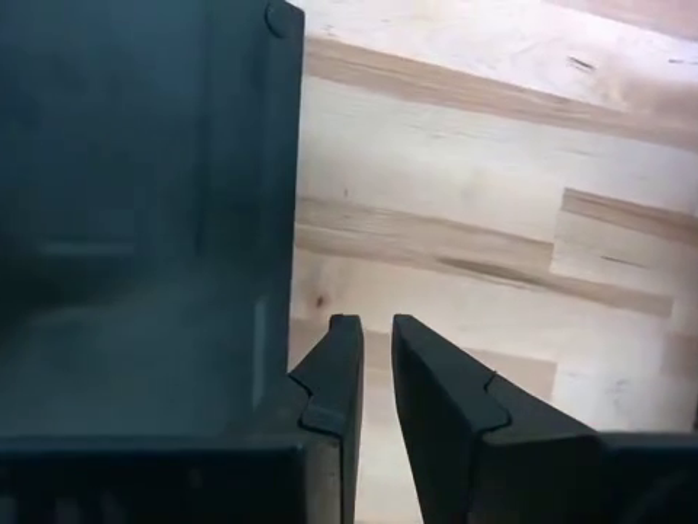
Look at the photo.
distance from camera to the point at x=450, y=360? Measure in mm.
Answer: 82
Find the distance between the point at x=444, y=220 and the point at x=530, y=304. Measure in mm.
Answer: 61
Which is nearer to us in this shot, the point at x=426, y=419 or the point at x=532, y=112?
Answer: point at x=426, y=419
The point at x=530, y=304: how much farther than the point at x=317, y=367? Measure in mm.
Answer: 159
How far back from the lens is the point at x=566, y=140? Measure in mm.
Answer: 235
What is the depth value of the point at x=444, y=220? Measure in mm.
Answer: 229
